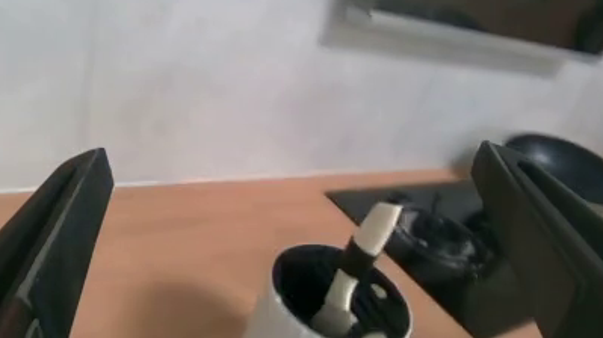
<question>How far would I have to move to get from point (65, 6) to point (493, 314) in a straight line?
Options: 843 mm | 1447 mm | 287 mm | 492 mm</question>
<answer>843 mm</answer>
<question>Depth of point (102, 313) from the viewer?
Options: 409 mm | 590 mm</question>
<answer>590 mm</answer>
<question>How far is point (65, 6) from me, looking through this camera?
Options: 630 mm | 218 mm | 370 mm</question>
<answer>630 mm</answer>
<question>How distant is point (102, 313) from point (235, 276)?
Options: 121 mm | 209 mm</question>
<answer>209 mm</answer>
<question>Give the 3D distance separating point (286, 334) and point (287, 221).
Options: 1048 mm | 359 mm | 733 mm | 513 mm</question>
<answer>513 mm</answer>
<question>How far is point (287, 221) from me, looking through this camera?
Options: 929 mm | 524 mm | 1647 mm</question>
<answer>929 mm</answer>
